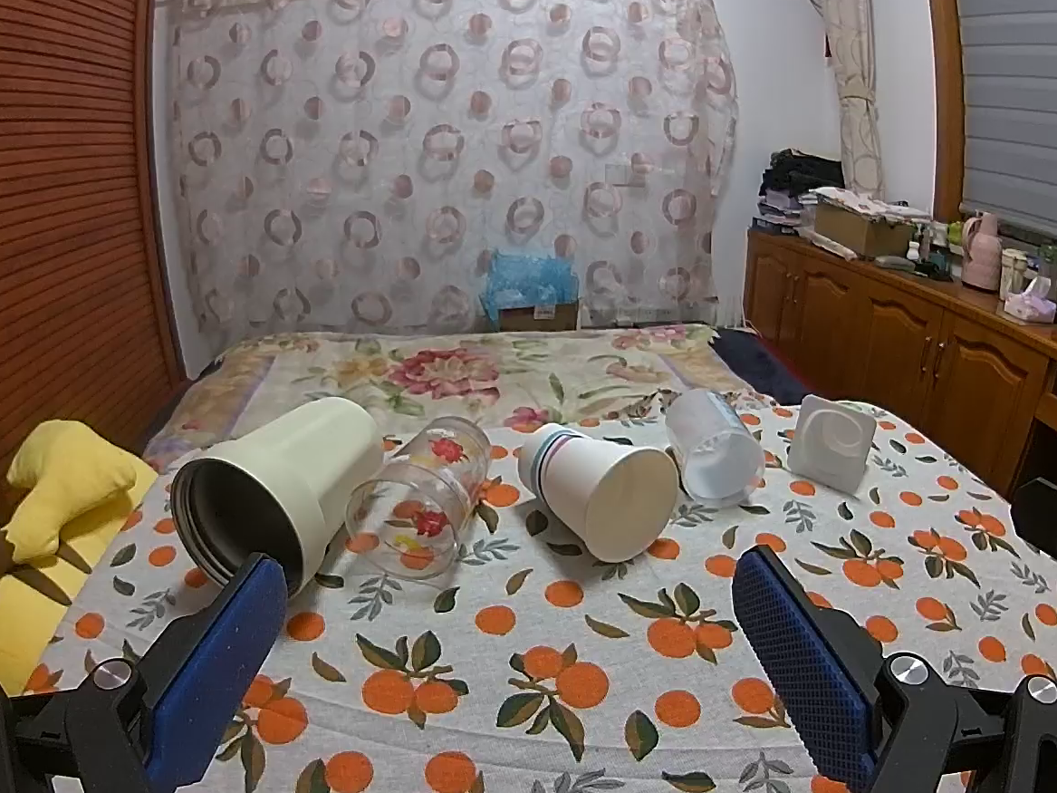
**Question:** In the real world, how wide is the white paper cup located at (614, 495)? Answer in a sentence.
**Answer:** A gripper closing on the white paper cup located at (614, 495) needs an opening of about 0.057 m.

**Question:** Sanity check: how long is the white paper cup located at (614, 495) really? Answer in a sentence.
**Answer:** Measured end to end, the white paper cup located at (614, 495) is approximately 0.098 m.

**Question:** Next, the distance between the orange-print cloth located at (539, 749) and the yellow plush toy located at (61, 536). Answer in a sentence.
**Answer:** The distance from the orange-print cloth located at (539, 749) to the yellow plush toy located at (61, 536) is 0.540 m.

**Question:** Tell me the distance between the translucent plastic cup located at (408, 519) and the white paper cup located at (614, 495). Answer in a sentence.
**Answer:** Measured in 3D, the distance from the translucent plastic cup located at (408, 519) to the white paper cup located at (614, 495) is 0.137 m.

